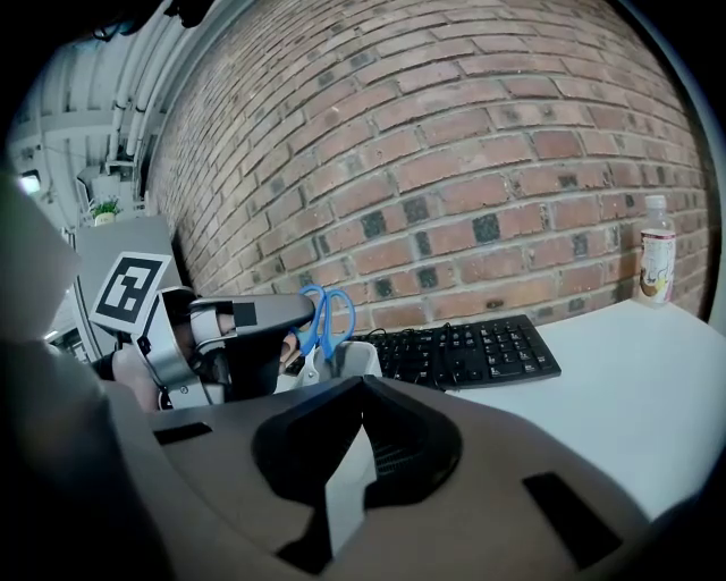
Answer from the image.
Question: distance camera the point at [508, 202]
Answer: Approximately 7.7 inches

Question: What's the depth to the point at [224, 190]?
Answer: Approximately 15.6 inches

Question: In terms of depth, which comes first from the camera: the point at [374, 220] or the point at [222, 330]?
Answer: The point at [222, 330]

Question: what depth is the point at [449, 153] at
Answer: Approximately 8.1 inches

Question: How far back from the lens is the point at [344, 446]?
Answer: Approximately 3.2 inches

